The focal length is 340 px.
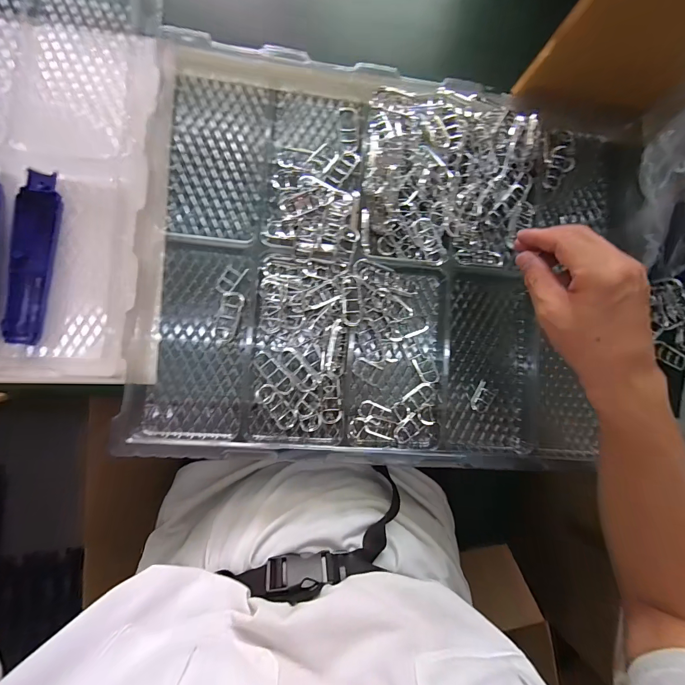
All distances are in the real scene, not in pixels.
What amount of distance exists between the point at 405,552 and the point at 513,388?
21.3 cm

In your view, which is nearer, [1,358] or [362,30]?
[1,358]

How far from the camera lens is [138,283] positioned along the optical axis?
33.9 centimetres

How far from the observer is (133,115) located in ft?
1.111

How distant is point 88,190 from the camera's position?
0.348m

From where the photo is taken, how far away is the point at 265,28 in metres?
0.814

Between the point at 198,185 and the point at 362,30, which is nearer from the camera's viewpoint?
the point at 198,185

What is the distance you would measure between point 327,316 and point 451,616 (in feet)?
0.936

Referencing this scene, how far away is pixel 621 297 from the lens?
248 mm

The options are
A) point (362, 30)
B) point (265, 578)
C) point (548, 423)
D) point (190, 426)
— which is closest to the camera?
point (265, 578)

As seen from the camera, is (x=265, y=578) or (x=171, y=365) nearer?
(x=265, y=578)

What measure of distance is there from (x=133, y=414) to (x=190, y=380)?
60 mm

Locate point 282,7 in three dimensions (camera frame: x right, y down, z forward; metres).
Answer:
(-0.139, -0.777, 0.797)

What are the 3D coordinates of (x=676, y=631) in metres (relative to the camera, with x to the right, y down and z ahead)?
(0.264, 0.229, 0.272)

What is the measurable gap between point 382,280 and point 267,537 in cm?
28.9

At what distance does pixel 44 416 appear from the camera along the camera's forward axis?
2.420 feet

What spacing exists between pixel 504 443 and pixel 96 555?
533 millimetres

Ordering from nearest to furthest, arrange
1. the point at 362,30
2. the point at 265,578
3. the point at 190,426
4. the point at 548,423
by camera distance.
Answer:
the point at 265,578, the point at 190,426, the point at 548,423, the point at 362,30

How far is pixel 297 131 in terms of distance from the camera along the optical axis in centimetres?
39.4

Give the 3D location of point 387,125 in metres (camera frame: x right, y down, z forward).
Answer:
(0.049, -0.236, 0.374)

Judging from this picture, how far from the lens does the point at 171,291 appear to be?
0.362 meters

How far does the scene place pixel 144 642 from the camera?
23.3 centimetres

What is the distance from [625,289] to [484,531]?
0.915 meters
